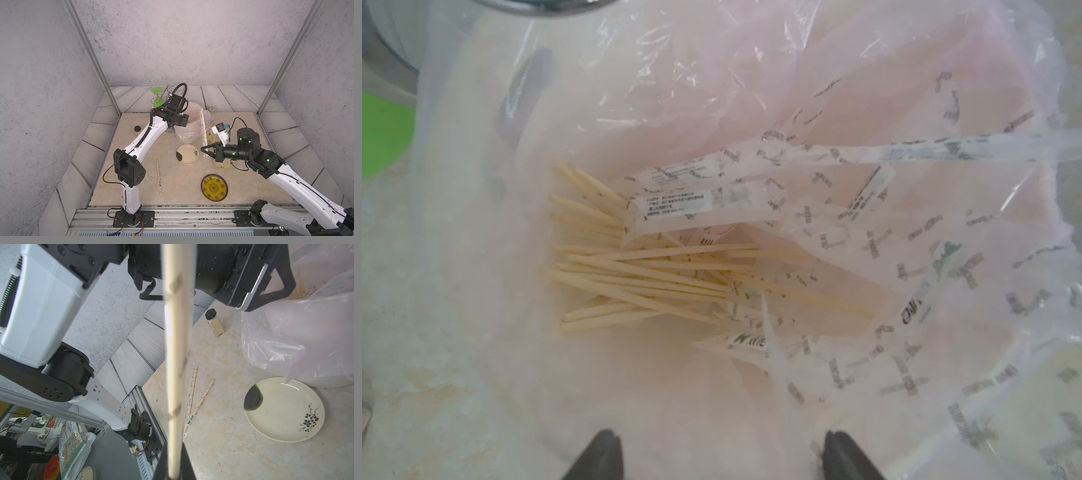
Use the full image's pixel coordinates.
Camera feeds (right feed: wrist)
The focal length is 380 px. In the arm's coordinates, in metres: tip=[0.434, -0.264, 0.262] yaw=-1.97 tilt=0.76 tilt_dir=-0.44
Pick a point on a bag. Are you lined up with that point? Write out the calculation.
Bag: pixel (803, 13)
Where the gripper would land if it went straight down: (700, 377)
Gap right in the image ≈ 0.041 m
Gap up in the image ≈ 0.153 m
Image right, in the arm's axes = (cos(yaw), sin(yaw)) = (cos(-1.97), sin(-1.97)) = (-0.389, -0.921)
Image up, in the arm's axes = (-sin(yaw), cos(yaw)) = (0.921, -0.389)
Move = gap right × image right + gap up × image up = 0.041 × (-0.389, -0.921) + 0.153 × (0.921, -0.389) = (0.125, -0.097) m
Goal = tip + move = (0.434, -0.264) + (0.125, -0.097) = (0.559, -0.361) m
Distance to move = √(0.125² + (-0.097)²) = 0.158 m
Lined up (within 0.02 m)? 0.158 ≥ 0.02, so no
